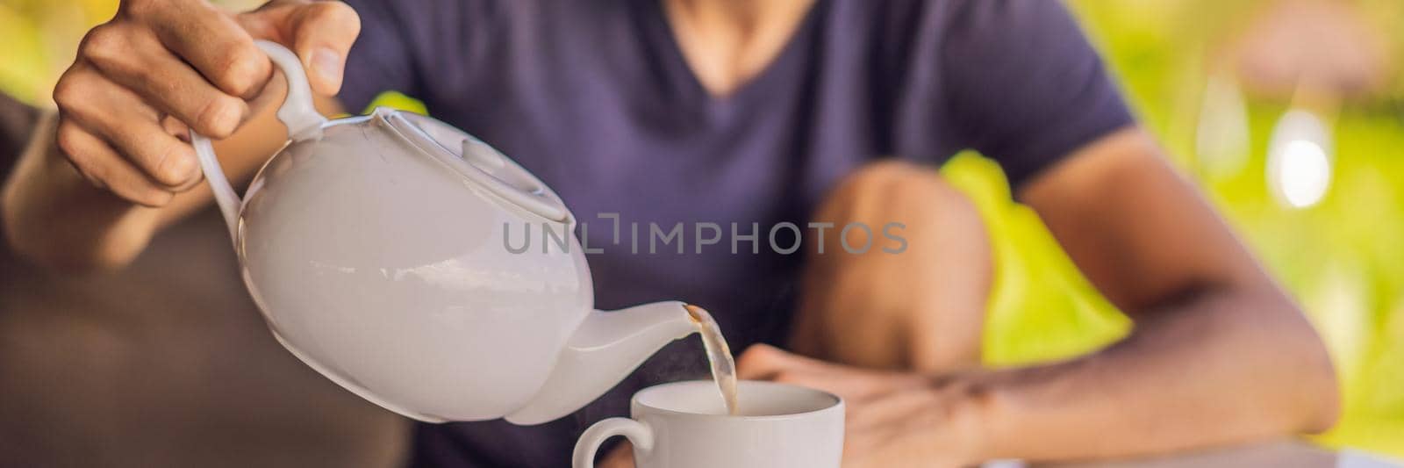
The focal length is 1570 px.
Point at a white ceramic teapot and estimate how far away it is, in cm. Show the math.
Location: (425, 270)
Opposite edges: (193, 140), (622, 376)
Size in the image = √((622 − 193)² + (376 − 140)²) = 490 px
True size ≈ 18.4 cm
Distance from the camera = focal length × true size ÷ size in the image = 1570 × 18.4 ÷ 490 = 59.0 cm
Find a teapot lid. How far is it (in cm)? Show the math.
Location: (476, 162)
Opposite edges: (376, 107), (573, 219)
Size in the image = √((573 − 376)² + (219 − 107)²) = 227 px
True size ≈ 8.6 cm
Distance from the camera = focal length × true size ÷ size in the image = 1570 × 8.6 ÷ 227 = 59.5 cm
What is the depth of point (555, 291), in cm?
59.9
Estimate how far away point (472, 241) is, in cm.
58.5
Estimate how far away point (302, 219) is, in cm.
58.5
